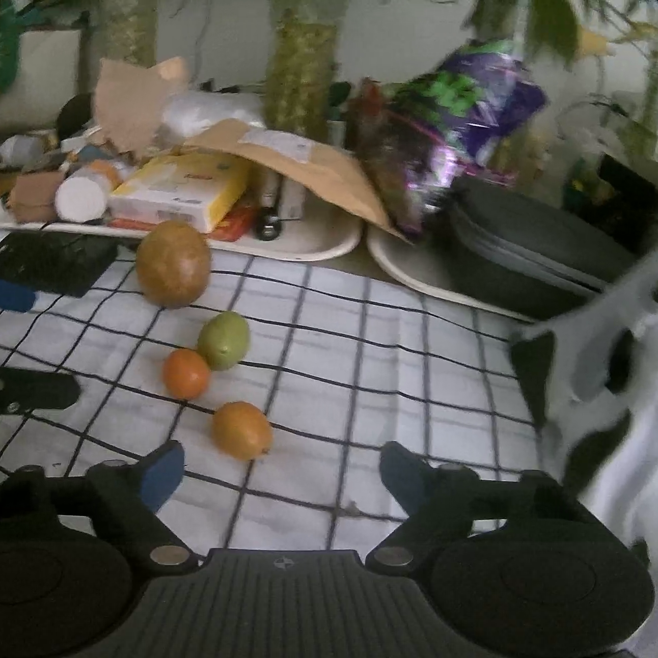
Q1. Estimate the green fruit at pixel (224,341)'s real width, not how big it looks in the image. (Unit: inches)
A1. 1.3 in

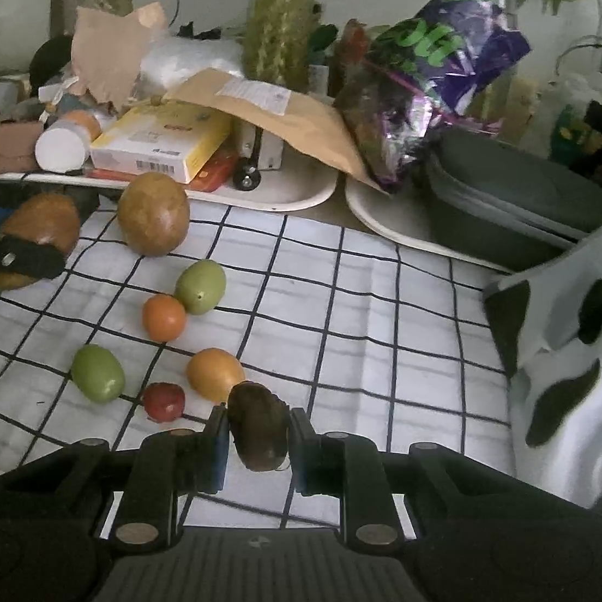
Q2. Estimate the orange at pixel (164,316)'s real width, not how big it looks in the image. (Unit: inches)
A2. 1.0 in

